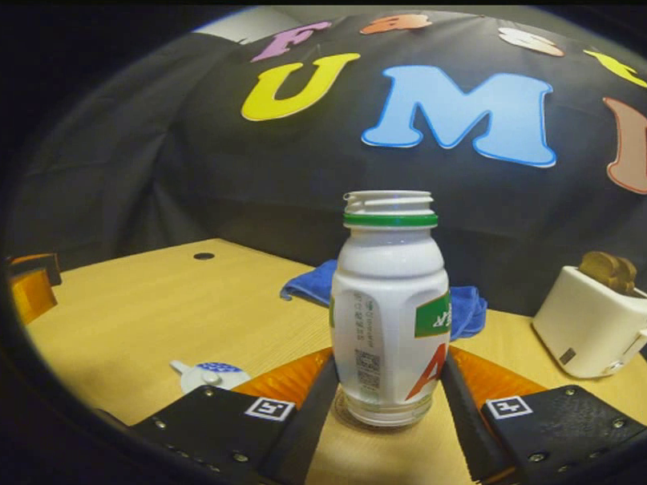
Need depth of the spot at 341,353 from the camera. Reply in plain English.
It's 110 mm away.
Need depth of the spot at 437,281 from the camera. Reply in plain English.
It's 92 mm away.
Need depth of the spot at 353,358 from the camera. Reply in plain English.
It's 105 mm away.
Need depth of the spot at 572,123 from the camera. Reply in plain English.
It's 238 mm away.
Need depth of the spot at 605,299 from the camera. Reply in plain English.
It's 152 mm away.
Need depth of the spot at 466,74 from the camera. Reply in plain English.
It's 313 mm away.
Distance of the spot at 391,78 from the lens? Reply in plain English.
It's 378 mm away.
